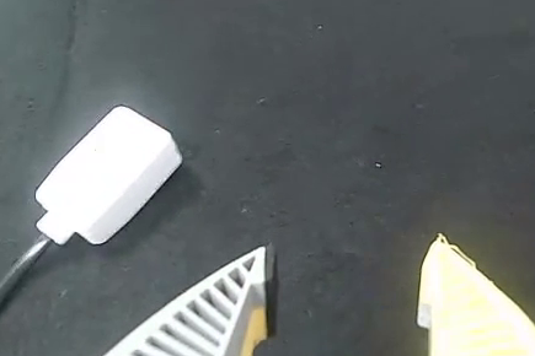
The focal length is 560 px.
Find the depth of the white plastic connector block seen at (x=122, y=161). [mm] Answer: Approximately 220 millimeters.
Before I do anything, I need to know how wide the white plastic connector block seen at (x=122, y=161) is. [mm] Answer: Approximately 36 millimeters.
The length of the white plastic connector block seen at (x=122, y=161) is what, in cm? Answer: Approximately 5.9 centimeters.
